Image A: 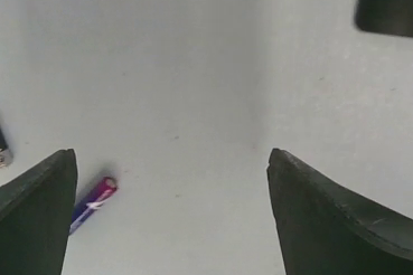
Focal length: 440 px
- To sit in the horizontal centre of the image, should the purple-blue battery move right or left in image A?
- right
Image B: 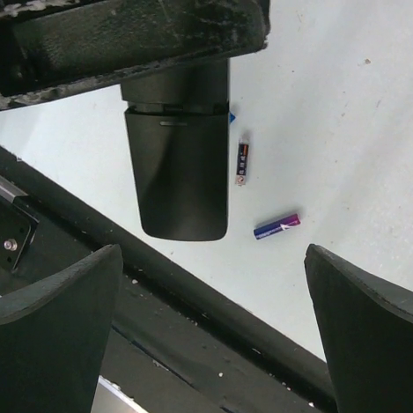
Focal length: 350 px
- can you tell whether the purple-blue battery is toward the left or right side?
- right
